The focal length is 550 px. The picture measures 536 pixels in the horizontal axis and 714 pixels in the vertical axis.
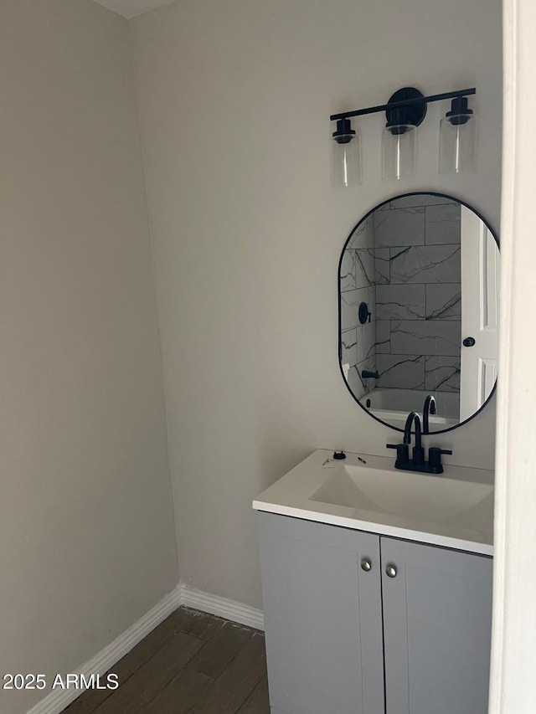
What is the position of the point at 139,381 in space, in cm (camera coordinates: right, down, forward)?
(-57, 11, 241)

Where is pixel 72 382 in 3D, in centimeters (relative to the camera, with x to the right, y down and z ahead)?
(-75, 10, 209)

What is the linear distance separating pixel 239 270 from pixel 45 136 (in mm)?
851

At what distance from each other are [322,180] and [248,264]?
44 centimetres

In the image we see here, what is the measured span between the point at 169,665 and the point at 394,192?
2.05 metres

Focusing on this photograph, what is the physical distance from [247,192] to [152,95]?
2.07ft

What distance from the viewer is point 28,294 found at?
6.28 feet

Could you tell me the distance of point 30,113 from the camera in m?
1.91

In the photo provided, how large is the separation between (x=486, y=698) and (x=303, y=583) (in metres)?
0.58

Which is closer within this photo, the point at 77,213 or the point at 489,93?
the point at 489,93

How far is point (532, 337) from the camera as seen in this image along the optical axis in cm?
60

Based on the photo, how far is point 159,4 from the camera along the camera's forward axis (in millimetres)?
2193

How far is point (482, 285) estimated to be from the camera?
1.75 metres

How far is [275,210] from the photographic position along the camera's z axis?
210 centimetres

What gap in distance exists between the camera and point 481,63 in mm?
1659

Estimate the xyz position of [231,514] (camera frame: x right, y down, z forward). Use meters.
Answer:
(-0.16, 0.71, 2.45)

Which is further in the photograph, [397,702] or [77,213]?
[77,213]

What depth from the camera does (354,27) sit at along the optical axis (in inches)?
72.4

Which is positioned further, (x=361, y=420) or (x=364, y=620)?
(x=361, y=420)

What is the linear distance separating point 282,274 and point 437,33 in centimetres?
94

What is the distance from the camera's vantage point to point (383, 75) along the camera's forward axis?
1.82 m
